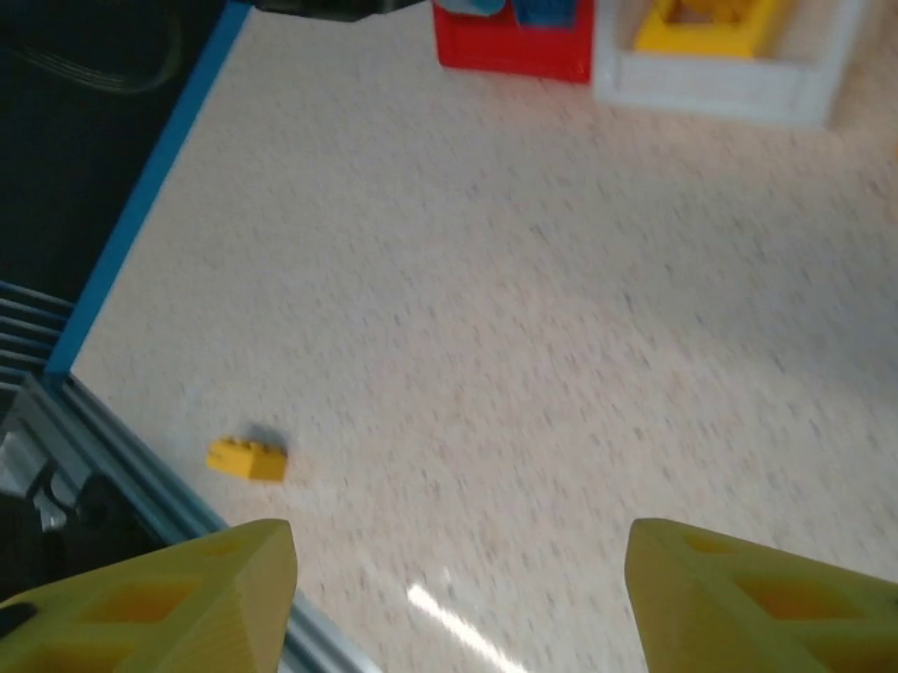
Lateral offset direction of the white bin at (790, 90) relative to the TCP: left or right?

Right for the white bin at (790, 90).

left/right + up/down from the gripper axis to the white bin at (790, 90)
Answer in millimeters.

The sideways and vertical offset from the gripper's axis to the white bin at (790, 90) is 155 millimeters to the right and 66 millimeters up.

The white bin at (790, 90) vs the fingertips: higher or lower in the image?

In the image, the white bin at (790, 90) appears higher than the fingertips.

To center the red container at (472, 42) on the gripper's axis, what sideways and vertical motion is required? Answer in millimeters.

It's 11 millimeters to the right and 90 millimeters up.

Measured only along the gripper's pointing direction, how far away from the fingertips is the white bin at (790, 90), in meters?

0.210 meters ahead.

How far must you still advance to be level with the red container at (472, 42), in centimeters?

Approx. 34.3 centimeters.

